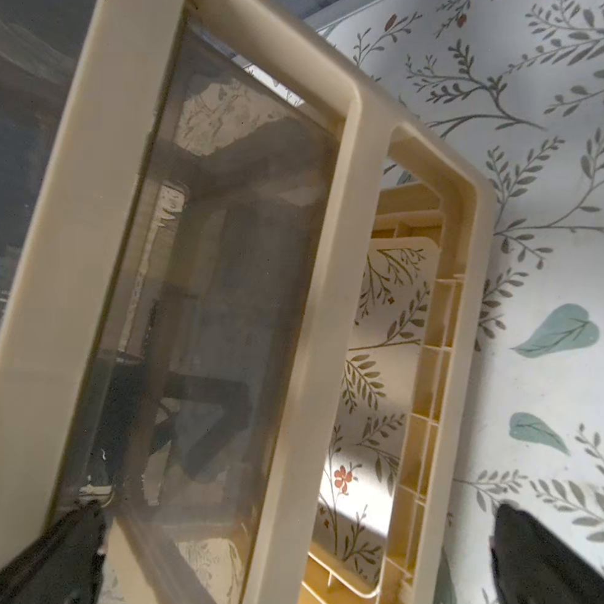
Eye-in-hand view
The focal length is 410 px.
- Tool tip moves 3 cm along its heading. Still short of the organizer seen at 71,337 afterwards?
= Nope
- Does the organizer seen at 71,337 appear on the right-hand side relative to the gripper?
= Nope
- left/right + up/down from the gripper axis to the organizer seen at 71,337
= 4.9 cm to the left / 4.2 cm up
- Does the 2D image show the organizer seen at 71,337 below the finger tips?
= Nope
